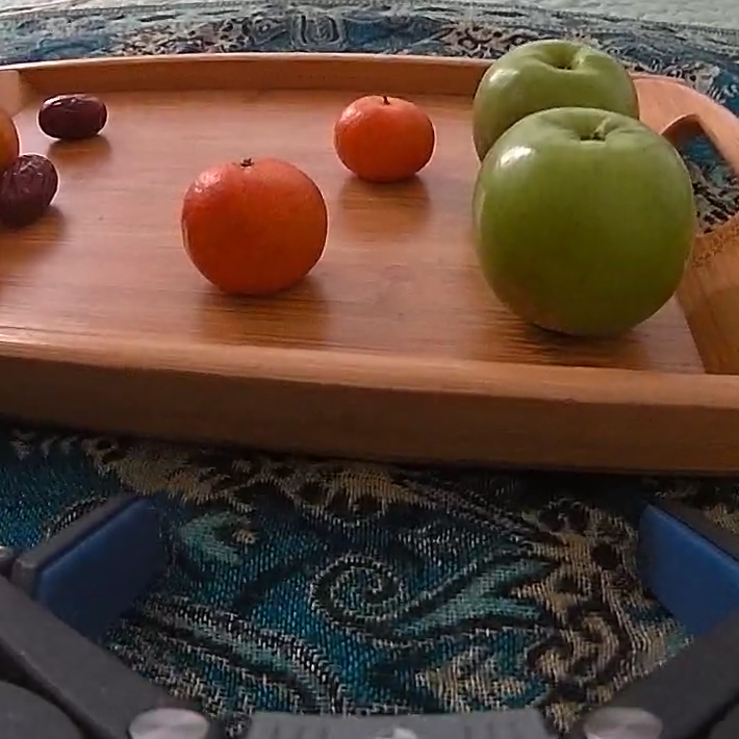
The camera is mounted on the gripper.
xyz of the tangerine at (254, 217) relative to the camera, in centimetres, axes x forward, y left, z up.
(19.9, 3.7, 2.6)

